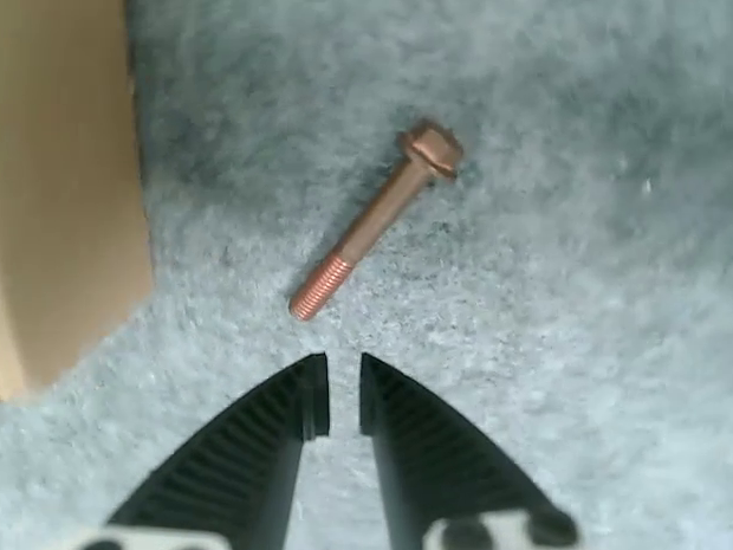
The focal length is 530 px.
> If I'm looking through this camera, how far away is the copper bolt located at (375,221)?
About 16.7 cm from the camera.
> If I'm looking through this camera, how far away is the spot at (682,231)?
About 16.0 cm from the camera.
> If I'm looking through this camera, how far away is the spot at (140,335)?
About 19.3 cm from the camera.
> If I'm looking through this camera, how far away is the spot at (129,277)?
About 16.6 cm from the camera.
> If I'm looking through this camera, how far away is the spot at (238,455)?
About 9.5 cm from the camera.
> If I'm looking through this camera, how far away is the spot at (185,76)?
About 15.8 cm from the camera.
